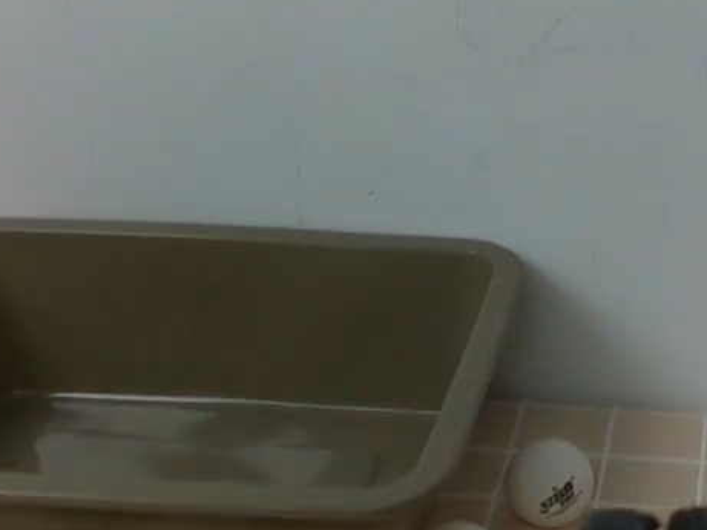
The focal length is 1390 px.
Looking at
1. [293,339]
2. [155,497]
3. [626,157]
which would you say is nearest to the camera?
[155,497]

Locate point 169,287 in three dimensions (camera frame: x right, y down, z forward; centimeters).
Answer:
(-9.1, 1.1, 73.6)

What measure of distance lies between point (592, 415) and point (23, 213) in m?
0.32

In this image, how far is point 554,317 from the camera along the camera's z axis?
0.71 metres

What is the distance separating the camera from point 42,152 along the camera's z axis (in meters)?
0.76

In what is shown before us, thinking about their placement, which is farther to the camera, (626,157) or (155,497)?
(626,157)

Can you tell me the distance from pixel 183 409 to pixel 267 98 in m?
0.17

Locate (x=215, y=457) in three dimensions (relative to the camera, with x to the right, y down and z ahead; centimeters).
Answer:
(-6.6, 9.4, 70.5)

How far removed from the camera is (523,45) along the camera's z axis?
64.6 centimetres

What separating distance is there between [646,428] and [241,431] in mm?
204

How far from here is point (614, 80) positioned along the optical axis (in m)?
0.64

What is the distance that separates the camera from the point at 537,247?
2.270 feet

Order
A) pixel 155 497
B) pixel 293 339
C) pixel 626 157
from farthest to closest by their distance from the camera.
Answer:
pixel 293 339 → pixel 626 157 → pixel 155 497

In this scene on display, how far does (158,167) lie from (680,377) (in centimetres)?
28.7

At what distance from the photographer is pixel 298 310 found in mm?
722

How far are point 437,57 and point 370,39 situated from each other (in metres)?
0.03

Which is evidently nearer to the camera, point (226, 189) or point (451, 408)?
point (451, 408)

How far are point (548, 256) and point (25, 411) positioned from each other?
281 millimetres

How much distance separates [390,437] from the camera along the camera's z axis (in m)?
0.71

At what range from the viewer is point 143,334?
29.55 inches

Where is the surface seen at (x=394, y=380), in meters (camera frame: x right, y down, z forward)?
(0.021, 0.059, 0.721)

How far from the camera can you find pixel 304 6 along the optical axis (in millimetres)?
672

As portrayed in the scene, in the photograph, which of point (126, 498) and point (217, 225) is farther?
point (217, 225)
